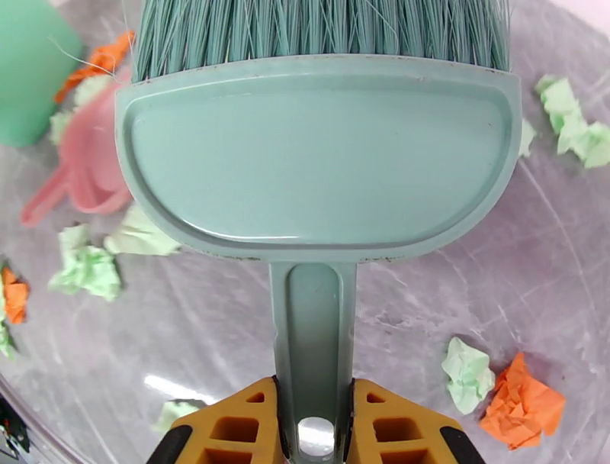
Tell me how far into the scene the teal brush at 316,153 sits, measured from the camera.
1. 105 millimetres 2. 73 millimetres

2

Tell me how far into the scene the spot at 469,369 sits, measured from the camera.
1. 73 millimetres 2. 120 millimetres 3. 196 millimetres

3

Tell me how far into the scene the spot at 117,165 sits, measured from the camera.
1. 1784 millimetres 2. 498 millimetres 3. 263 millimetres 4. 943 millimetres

3

